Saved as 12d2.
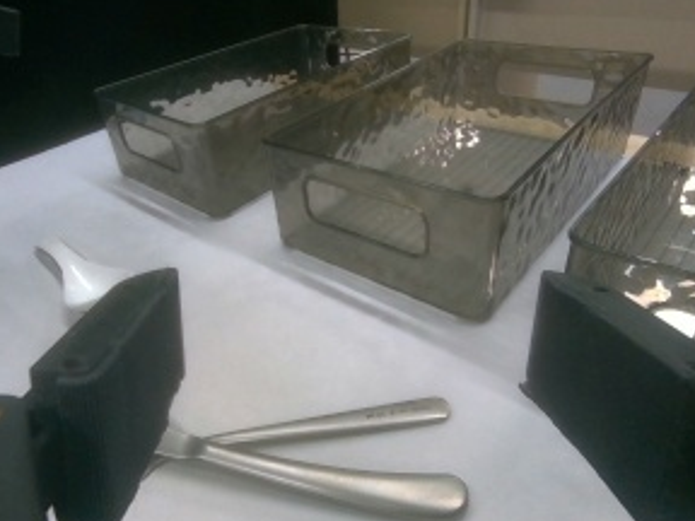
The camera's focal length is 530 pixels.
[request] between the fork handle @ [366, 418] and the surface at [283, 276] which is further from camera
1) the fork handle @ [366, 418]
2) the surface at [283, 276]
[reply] 2)
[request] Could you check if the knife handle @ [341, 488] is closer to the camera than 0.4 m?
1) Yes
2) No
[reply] 1)
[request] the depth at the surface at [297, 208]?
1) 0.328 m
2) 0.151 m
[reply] 1)
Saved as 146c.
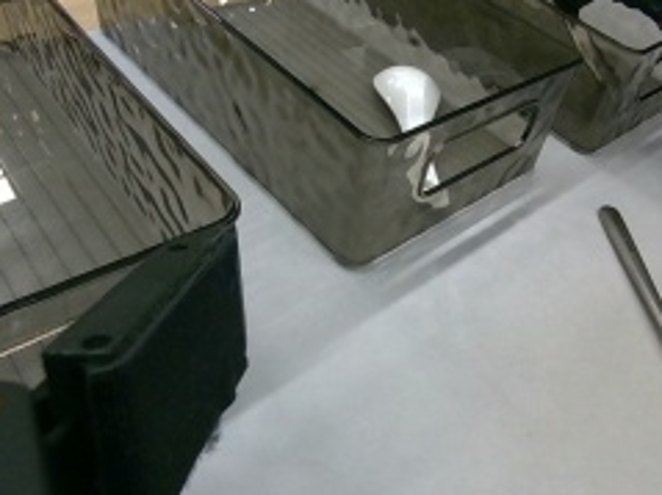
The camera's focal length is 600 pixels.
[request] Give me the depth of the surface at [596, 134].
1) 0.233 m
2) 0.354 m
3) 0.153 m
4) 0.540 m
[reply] 2)
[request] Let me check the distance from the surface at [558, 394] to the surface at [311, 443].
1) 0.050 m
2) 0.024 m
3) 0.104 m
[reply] 3)
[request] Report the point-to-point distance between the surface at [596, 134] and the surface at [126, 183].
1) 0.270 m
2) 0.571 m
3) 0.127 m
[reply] 1)
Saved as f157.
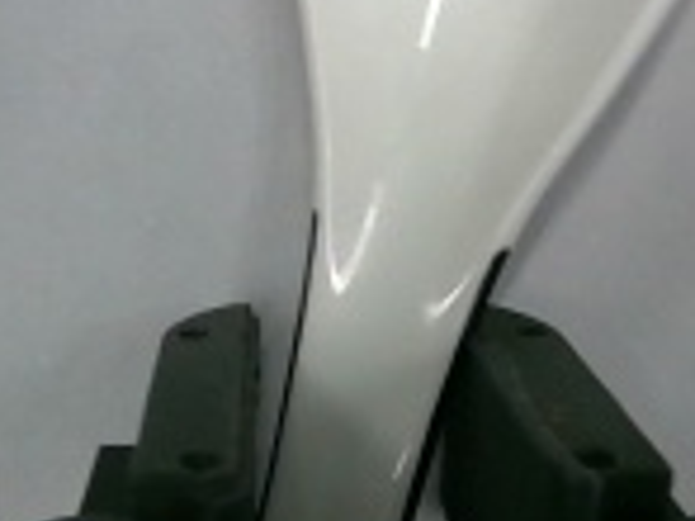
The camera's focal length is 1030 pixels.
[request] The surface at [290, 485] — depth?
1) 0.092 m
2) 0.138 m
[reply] 1)
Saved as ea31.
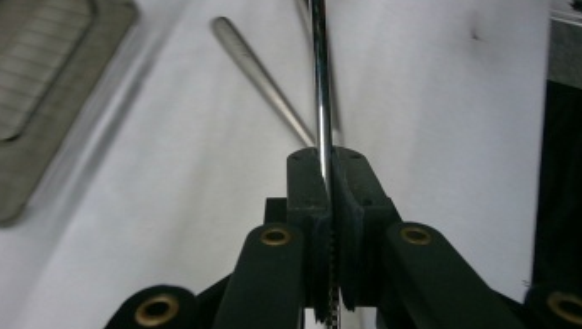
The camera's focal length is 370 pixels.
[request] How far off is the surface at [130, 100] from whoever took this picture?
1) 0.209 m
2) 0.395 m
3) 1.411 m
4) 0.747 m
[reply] 1)
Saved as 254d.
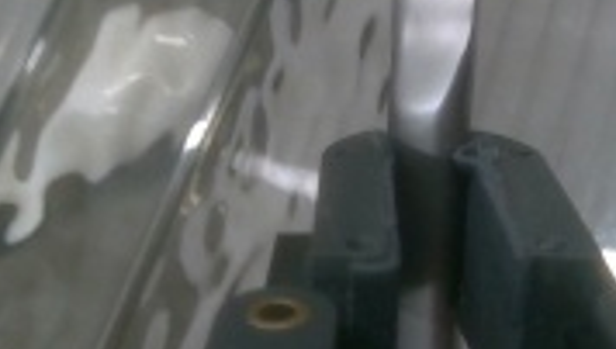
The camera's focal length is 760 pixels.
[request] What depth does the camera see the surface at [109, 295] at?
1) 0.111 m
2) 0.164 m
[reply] 2)
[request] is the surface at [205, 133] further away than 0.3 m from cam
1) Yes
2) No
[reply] 2)
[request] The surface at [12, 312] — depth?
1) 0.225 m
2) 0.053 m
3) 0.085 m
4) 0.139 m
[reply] 4)
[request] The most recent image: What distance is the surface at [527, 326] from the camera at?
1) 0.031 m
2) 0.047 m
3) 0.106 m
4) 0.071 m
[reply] 4)
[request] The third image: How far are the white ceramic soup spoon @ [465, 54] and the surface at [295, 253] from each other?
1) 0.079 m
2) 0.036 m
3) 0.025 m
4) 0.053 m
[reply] 3)
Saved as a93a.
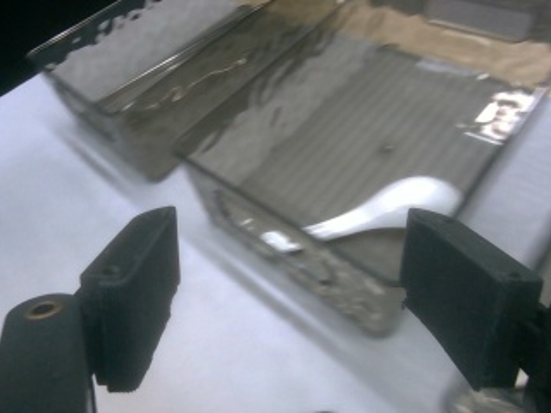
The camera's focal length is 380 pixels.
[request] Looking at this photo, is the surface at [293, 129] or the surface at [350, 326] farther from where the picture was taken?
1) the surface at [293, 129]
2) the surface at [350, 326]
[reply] 1)
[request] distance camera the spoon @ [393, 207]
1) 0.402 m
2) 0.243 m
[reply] 2)
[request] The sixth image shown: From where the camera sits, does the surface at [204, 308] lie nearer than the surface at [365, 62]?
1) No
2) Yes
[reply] 2)
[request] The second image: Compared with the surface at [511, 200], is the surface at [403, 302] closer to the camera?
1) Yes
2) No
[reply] 1)
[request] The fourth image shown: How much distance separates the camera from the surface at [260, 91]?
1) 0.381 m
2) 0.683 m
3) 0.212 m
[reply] 3)
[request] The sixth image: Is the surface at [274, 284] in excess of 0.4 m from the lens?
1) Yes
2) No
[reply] 2)
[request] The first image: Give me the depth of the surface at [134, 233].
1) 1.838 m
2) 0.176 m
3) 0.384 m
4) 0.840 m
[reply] 3)
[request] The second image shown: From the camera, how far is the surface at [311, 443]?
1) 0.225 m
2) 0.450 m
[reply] 1)
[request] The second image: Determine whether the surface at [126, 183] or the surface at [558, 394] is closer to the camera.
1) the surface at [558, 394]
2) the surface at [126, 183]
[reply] 1)
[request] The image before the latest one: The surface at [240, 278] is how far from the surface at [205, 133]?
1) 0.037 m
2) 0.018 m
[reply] 1)
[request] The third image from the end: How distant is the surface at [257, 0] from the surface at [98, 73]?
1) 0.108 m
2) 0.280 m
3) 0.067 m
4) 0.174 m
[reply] 1)
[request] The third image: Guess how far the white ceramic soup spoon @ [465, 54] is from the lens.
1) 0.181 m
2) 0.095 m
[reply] 2)
